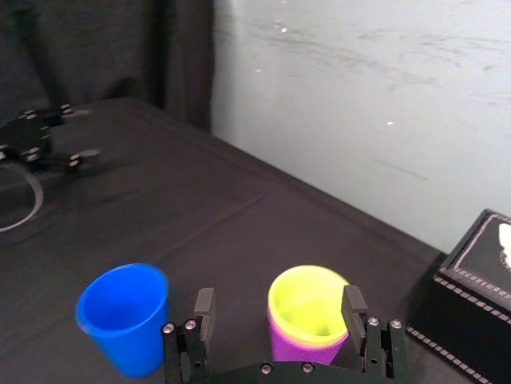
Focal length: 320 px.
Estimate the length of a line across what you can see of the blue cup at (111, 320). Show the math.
Physical span ≈ 6.5 cm
Opposite edges: (76, 320), (168, 320)
Span in pixels = 168 - 76 = 92 px
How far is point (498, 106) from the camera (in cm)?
50.8
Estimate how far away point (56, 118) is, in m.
0.41
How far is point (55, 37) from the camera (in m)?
0.71
